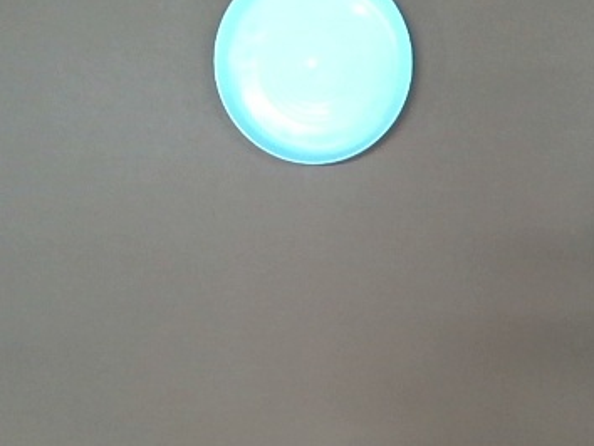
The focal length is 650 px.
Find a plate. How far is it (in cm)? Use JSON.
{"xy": [312, 44], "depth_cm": 61.2}
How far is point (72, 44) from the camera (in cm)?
61.9
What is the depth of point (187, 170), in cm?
63.7
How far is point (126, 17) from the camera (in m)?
0.61
